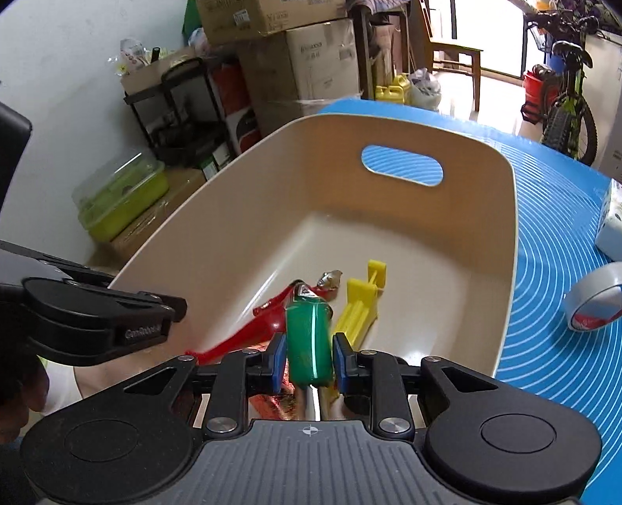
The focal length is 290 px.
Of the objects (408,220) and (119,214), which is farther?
(119,214)

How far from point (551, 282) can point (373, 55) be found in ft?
4.478

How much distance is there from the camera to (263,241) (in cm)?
27.6

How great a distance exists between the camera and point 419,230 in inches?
11.08

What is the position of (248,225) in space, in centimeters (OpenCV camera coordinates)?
(-5.4, -2.4, 25.1)

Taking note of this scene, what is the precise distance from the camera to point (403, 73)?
139.9 centimetres

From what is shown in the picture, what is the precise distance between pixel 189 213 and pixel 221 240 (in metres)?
0.040

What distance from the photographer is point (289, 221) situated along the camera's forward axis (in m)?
0.300

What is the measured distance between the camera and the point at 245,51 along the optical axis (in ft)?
2.674

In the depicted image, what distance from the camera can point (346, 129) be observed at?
260 mm

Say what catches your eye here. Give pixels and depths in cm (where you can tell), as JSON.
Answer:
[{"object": "white tissue pack", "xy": [614, 233]}, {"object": "tape roll", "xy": [594, 303]}, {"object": "green-handled screwdriver", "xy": [310, 342], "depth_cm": 11.5}]

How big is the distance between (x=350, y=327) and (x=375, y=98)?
137.8 centimetres

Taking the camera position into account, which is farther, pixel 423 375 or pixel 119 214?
pixel 119 214

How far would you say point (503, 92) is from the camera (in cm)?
174.2

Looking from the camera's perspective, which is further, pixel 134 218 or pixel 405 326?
pixel 134 218

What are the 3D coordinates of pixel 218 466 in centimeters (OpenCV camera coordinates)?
(-1.7, 3.9, 4.2)

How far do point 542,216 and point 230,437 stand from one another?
39.9cm

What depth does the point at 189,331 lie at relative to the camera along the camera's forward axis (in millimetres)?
216
